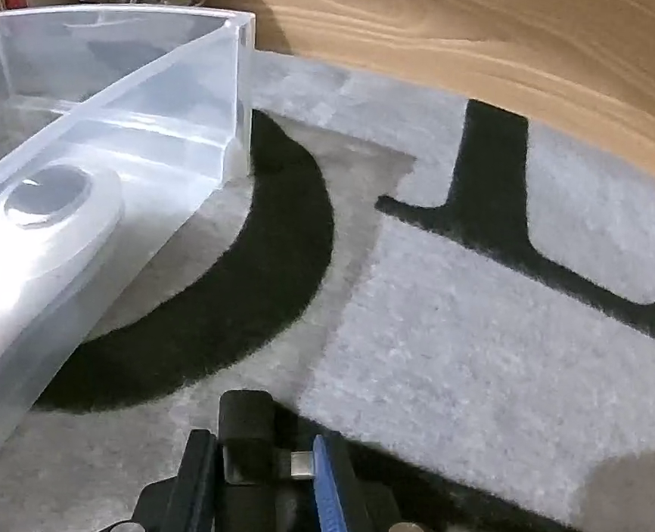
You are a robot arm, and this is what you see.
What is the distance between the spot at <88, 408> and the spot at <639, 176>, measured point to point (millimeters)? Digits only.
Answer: 319
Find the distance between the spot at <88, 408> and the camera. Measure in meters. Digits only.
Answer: 0.122
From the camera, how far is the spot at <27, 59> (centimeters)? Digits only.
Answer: 20.1
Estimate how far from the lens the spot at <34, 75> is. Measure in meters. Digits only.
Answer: 0.207
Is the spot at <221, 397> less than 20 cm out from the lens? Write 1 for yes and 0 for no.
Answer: 1
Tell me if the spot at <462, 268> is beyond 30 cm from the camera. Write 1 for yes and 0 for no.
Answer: 0
